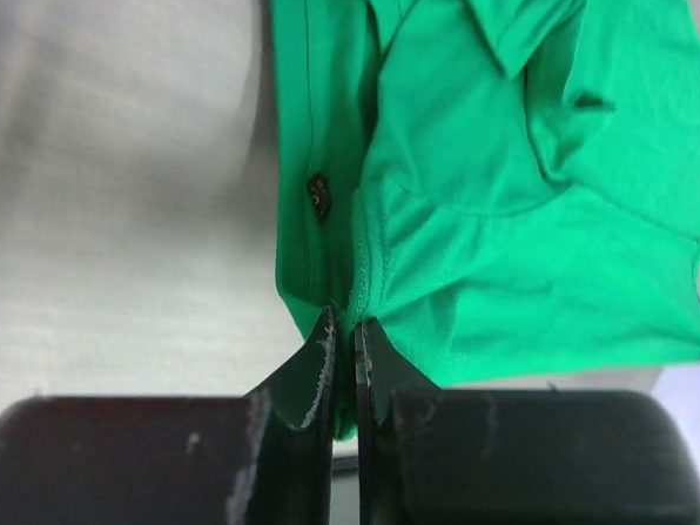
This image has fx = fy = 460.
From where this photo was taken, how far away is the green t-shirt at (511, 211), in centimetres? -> 28.2 centimetres
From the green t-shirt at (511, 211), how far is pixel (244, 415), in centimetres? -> 27.3 centimetres
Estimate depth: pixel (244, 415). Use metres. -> 0.035 metres
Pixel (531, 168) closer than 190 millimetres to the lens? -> No
